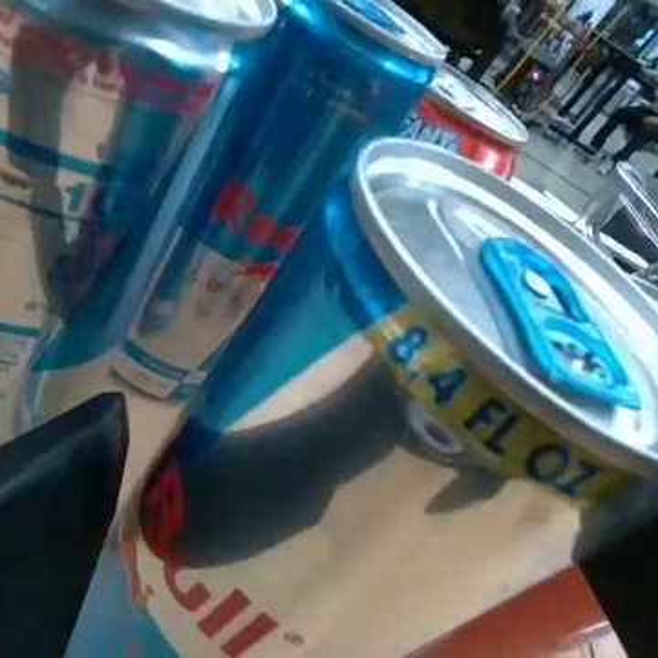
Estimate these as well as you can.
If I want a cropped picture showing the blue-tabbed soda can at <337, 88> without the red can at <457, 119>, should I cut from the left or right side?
Right.
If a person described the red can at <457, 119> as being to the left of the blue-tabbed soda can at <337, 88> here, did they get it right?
No.
